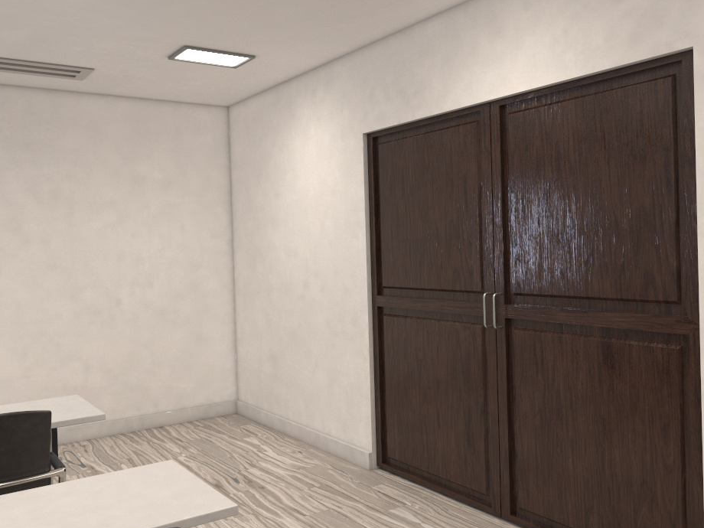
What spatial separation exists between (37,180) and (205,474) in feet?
9.04

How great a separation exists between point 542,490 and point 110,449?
347 centimetres

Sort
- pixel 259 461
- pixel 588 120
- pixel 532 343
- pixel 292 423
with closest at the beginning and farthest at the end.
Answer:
pixel 588 120
pixel 532 343
pixel 259 461
pixel 292 423

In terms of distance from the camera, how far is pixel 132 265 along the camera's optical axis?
19.5 feet

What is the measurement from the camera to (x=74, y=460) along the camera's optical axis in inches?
203

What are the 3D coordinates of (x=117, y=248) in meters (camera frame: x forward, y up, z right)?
(5.88, 0.14, -2.04)

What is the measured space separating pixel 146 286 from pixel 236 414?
4.89 ft

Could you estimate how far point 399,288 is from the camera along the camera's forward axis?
14.9 ft

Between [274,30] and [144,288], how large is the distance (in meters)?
2.79

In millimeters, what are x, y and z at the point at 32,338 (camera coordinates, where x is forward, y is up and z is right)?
(5496, -604, -2589)

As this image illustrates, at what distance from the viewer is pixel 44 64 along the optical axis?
4792mm

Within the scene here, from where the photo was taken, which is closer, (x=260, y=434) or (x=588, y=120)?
(x=588, y=120)

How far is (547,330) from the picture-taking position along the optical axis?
11.6 feet

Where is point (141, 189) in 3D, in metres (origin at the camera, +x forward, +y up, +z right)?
(5.99, 0.66, -1.87)

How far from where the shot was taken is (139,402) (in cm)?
600

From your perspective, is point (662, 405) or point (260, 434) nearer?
point (662, 405)

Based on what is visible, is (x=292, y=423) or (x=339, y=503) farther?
(x=292, y=423)

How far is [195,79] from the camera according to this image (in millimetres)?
5380

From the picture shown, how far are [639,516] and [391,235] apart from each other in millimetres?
2226

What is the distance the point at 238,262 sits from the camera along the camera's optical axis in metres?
6.41

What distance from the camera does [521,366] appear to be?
3.67 m

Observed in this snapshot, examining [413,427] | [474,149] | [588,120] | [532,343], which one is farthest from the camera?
[413,427]

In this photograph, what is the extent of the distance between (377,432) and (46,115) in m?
3.69
